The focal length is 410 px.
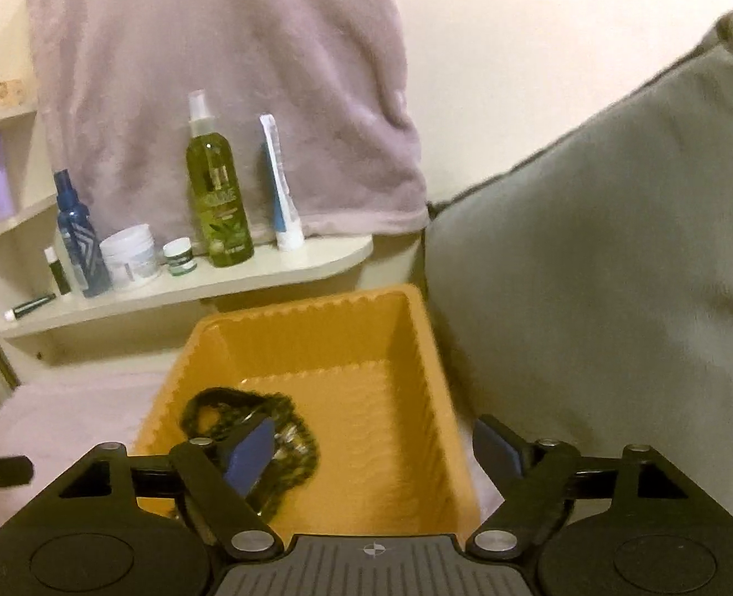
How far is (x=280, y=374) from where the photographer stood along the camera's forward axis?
0.38 meters

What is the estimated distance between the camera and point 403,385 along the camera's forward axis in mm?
326

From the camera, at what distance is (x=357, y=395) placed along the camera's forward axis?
1.128ft

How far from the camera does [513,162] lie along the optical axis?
17.98 inches

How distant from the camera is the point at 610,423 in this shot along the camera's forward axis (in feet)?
0.53

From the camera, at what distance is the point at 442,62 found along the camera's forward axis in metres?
0.40

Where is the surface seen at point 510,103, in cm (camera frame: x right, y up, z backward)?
(16.7, 23.0, -42.4)

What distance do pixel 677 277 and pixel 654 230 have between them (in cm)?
2.3

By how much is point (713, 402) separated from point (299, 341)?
12.79 inches

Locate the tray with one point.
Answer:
(391, 327)

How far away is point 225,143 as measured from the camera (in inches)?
14.23

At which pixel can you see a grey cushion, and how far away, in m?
(624, 283), 0.160 m

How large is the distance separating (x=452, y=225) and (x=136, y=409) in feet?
1.16

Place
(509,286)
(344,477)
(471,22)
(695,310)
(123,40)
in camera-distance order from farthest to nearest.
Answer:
(471,22) → (123,40) → (344,477) → (509,286) → (695,310)

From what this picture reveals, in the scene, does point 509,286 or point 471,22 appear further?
point 471,22

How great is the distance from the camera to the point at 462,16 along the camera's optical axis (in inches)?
14.73

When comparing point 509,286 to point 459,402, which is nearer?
point 509,286

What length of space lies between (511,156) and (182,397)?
0.43 metres

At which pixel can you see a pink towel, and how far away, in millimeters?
(220, 83), 356 millimeters

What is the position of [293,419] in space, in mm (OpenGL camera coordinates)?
(-59, -97, -314)
